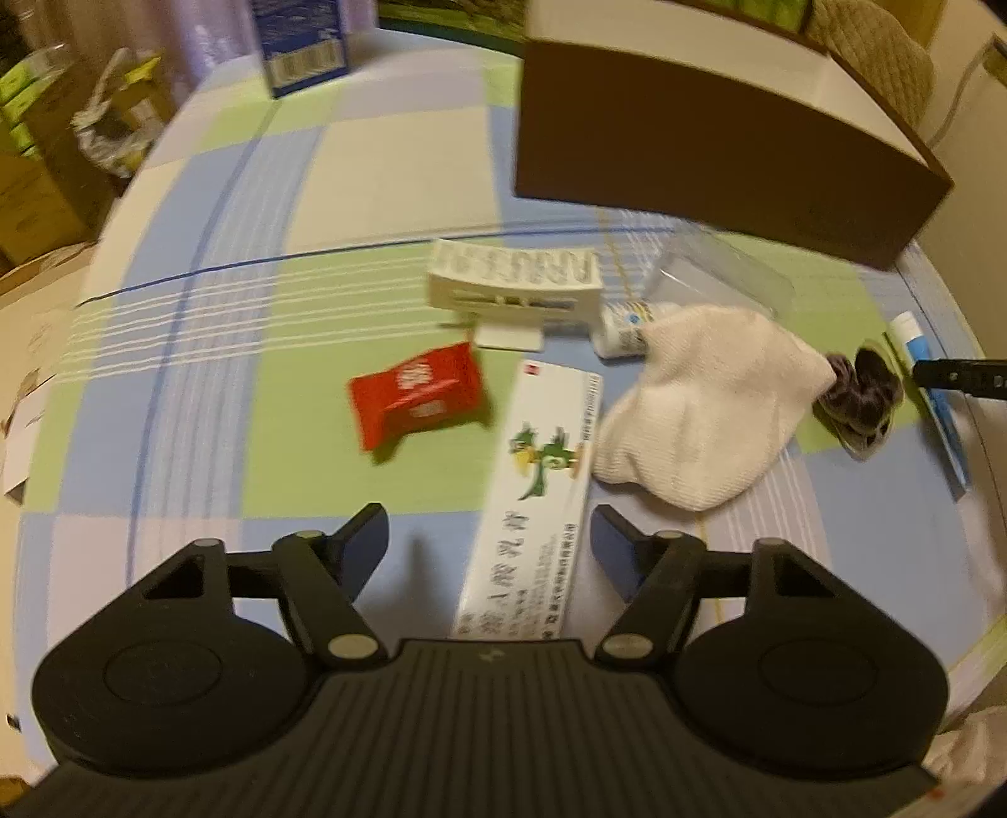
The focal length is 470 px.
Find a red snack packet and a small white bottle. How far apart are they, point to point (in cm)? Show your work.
Red snack packet: at (438, 384), depth ≈ 20.4 cm
Small white bottle: at (617, 336), depth ≈ 22.6 cm
Difference in the image plane ≈ 8.8 cm
Depth difference = 22.6 - 20.4 = 2.2 cm
Total distance = sqrt(difference in the image plane^2 + depth difference^2) = sqrt(8.8^2 + 2.2^2) = 9.1 cm
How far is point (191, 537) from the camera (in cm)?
19.1
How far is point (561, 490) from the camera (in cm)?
18.2
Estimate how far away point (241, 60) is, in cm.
45.0
